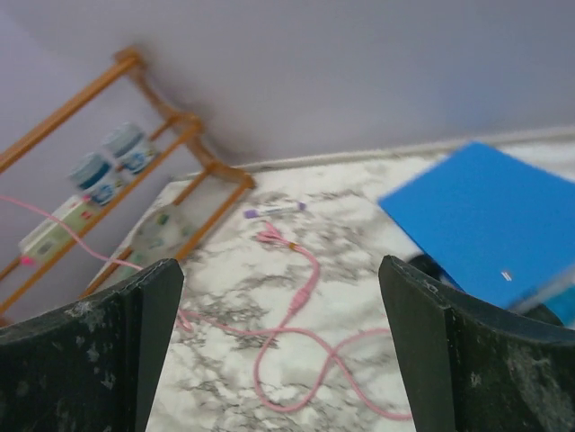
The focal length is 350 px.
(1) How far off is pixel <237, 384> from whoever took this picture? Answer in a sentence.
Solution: It's roughly 41.8 cm from the lens.
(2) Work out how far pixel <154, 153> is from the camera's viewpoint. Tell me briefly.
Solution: Roughly 61.6 cm.
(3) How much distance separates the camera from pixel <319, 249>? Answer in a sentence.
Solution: I'd estimate 50.0 cm.
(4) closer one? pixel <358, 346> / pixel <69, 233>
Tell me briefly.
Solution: Closer: pixel <358, 346>
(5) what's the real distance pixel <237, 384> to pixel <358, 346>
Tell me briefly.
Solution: Straight line: 15.5 cm.
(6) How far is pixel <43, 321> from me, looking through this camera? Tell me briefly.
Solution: 8.2 cm or so.
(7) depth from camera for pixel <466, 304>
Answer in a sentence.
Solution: That's 8.8 cm.
